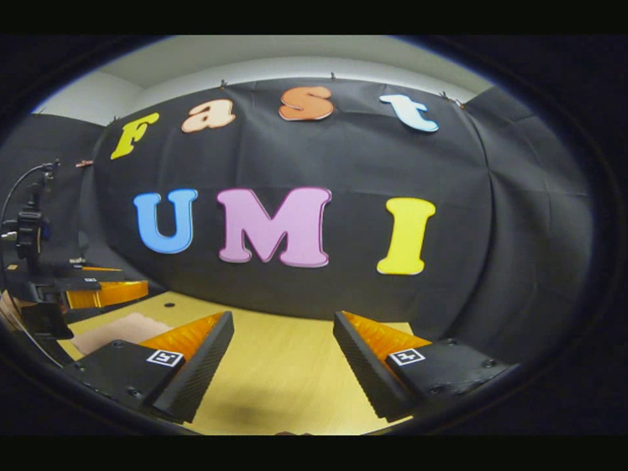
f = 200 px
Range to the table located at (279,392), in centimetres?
about 32.4 centimetres
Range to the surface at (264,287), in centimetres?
about 67.6 centimetres
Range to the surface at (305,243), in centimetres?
about 63.2 centimetres
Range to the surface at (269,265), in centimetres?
about 65.6 centimetres
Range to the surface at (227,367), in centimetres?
about 39.0 centimetres
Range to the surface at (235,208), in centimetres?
about 62.3 centimetres
